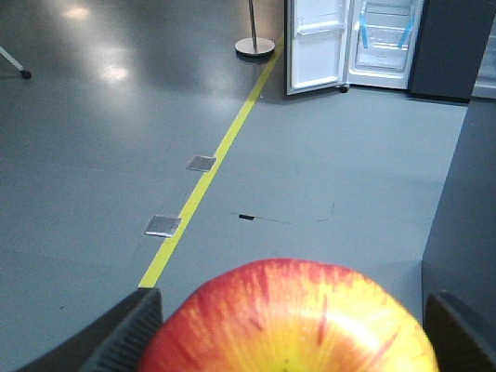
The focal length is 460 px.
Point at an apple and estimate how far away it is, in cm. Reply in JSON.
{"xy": [289, 357], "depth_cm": 8.9}
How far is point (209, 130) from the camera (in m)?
2.408
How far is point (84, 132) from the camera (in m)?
2.381
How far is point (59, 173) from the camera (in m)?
2.128
